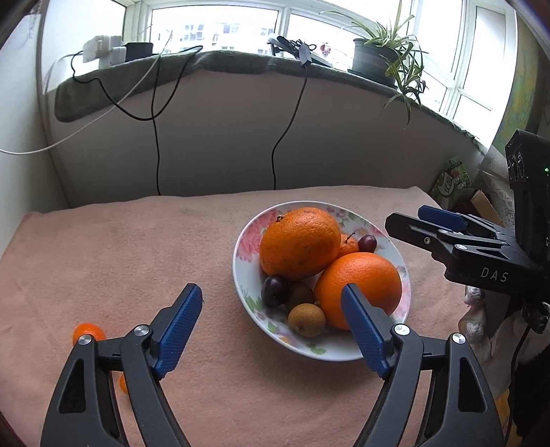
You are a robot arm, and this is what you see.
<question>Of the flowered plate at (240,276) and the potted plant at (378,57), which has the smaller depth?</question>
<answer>the flowered plate</answer>
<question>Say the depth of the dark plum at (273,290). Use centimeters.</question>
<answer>Its depth is about 16 centimeters.</answer>
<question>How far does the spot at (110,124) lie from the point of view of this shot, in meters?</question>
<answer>0.28 meters.</answer>
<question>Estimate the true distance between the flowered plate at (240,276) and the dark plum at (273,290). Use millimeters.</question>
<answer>32 millimeters</answer>
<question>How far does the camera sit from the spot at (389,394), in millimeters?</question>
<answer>About 41 millimeters from the camera.</answer>
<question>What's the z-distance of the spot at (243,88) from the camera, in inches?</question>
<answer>I'd say 13 inches.</answer>
